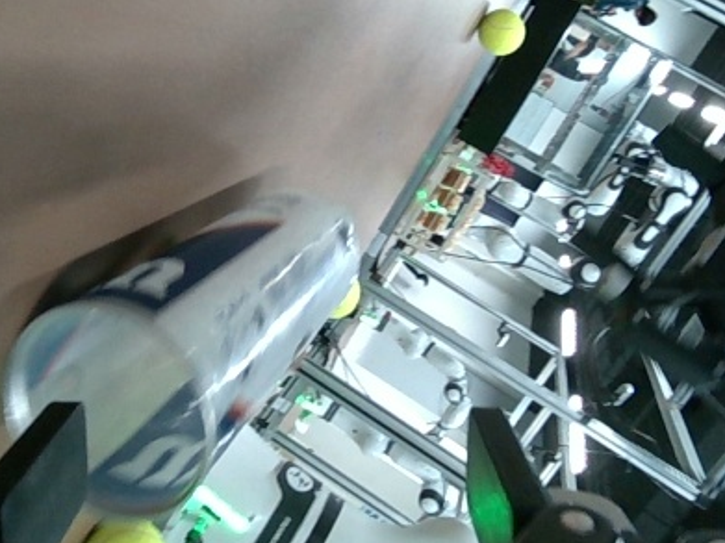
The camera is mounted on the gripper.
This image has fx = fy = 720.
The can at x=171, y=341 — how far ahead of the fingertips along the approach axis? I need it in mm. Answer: Approx. 46 mm
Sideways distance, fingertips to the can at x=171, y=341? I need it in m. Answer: Left by 0.034 m
